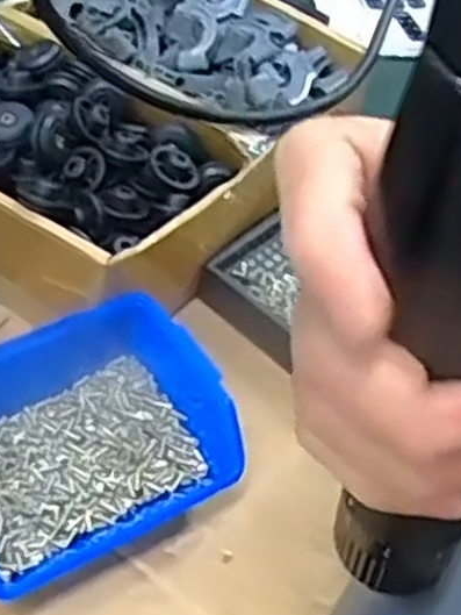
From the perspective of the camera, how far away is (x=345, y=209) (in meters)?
0.174

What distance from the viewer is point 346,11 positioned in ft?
2.079

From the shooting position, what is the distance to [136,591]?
1.091 ft

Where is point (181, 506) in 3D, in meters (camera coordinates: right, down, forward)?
(-0.019, 0.074, 0.338)

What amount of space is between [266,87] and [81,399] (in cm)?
17.3

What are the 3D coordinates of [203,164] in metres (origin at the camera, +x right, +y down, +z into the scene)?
(-0.012, -0.064, 0.403)

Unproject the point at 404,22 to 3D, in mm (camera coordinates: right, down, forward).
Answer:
(116, -191, 612)

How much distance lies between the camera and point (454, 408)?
0.185 meters

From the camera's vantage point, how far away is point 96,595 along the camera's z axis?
330 millimetres

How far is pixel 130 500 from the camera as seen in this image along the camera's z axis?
344mm

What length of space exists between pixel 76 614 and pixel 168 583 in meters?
0.036

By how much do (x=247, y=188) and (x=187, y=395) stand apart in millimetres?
108

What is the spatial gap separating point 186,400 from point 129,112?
0.455 ft

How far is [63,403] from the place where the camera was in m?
0.365

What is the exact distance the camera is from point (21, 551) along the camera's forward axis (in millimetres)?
317

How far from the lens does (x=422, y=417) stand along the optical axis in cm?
18.6

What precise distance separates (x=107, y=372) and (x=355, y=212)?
21.7cm
